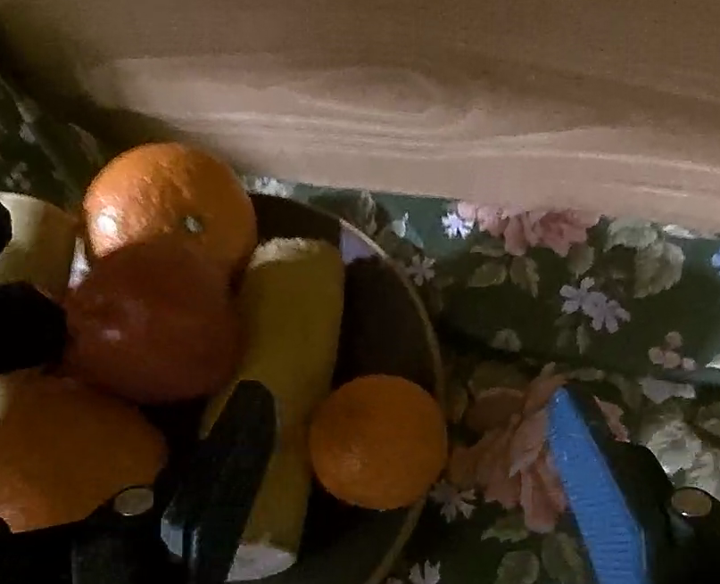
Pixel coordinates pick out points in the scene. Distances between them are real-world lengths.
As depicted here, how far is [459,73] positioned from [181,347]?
148 millimetres

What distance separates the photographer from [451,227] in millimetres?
231

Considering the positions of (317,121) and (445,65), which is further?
(317,121)

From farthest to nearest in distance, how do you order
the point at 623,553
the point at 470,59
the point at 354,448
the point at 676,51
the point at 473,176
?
the point at 473,176 → the point at 470,59 → the point at 676,51 → the point at 354,448 → the point at 623,553

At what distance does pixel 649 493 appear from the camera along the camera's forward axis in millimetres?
77

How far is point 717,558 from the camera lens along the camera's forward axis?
61 millimetres

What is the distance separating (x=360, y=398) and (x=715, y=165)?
175 millimetres

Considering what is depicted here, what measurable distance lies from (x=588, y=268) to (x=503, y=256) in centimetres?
3.5

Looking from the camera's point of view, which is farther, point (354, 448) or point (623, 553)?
point (354, 448)

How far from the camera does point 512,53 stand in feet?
0.618

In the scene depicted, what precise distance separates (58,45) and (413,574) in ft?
0.985

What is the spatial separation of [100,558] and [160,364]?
0.071 metres

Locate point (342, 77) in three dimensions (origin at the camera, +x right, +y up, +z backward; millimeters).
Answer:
(-9, 90, -220)

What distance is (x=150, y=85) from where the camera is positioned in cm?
25.3

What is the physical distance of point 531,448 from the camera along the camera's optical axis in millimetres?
168

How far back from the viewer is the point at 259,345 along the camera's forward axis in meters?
0.158

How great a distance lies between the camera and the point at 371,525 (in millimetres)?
144

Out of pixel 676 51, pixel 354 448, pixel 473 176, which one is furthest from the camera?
pixel 473 176

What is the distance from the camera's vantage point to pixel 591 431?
9.5 cm

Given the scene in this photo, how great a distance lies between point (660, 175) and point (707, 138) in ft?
0.088

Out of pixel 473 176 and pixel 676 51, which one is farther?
pixel 473 176

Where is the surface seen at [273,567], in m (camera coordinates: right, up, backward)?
(-0.025, -0.076, -0.137)

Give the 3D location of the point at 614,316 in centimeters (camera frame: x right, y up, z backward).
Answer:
(9.4, -1.0, -18.9)
